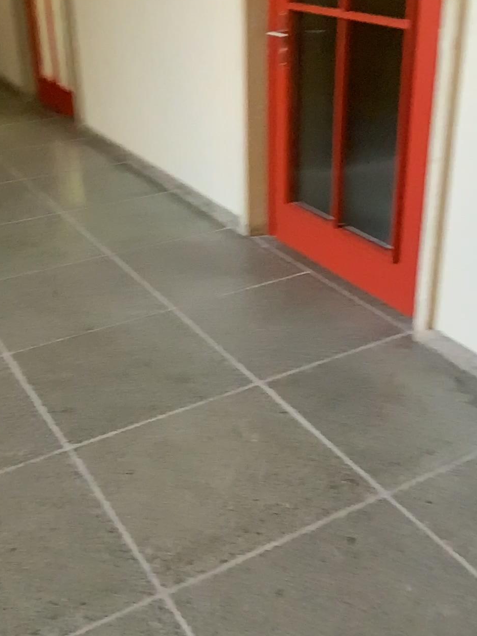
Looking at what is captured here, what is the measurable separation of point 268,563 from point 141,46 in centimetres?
336

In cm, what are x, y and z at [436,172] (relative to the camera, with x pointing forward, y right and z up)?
(277, 68, 50)

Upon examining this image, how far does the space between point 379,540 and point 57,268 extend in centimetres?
214

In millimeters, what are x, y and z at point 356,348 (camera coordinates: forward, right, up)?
(3028, 436, -114)

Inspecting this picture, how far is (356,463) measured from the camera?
2431 mm

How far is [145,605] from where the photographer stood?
197 cm

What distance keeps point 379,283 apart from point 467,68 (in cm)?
101

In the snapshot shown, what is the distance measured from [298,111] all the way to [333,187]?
15.5 inches

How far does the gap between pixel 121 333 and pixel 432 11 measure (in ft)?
5.29

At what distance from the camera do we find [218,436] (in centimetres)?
256

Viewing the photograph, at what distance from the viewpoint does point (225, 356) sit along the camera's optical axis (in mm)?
2996

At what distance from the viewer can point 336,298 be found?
3402mm

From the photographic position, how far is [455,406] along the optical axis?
2.69 metres

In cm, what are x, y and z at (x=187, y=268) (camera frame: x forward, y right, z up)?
(371, -23, 23)

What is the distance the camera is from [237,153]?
3.93 meters

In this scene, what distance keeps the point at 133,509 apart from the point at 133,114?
3.17m

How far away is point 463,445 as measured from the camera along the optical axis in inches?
98.6

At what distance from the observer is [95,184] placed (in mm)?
4827
